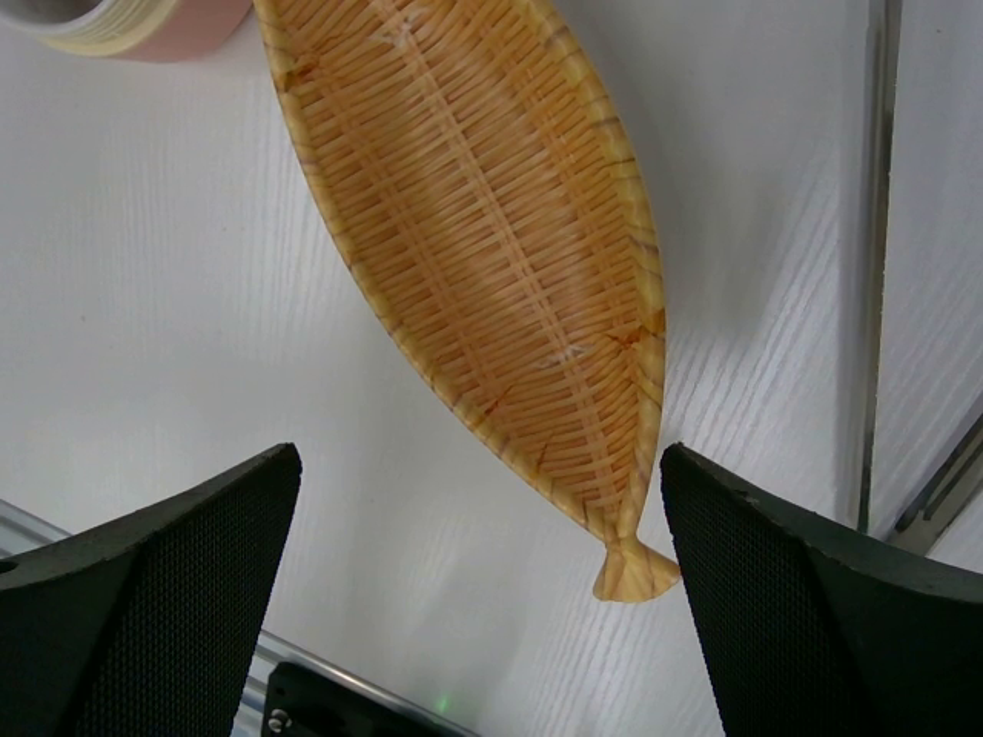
What distance lies between the woven orange boat-shaped tray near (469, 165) and the tips of the gripper?
Answer: 0.119 metres away.
